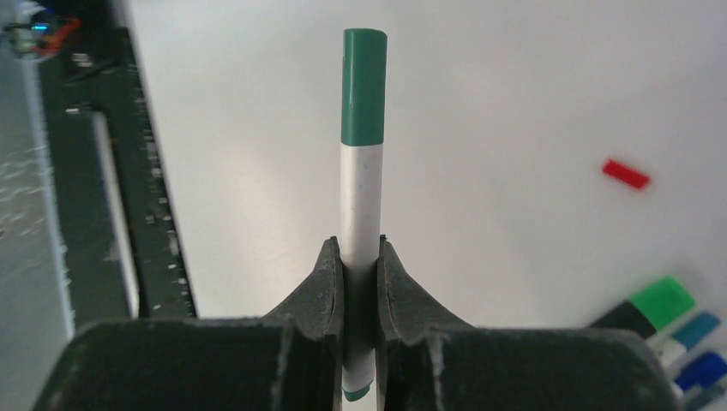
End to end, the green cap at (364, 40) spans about 3.0 cm.
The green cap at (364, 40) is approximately 1.1 cm in width.
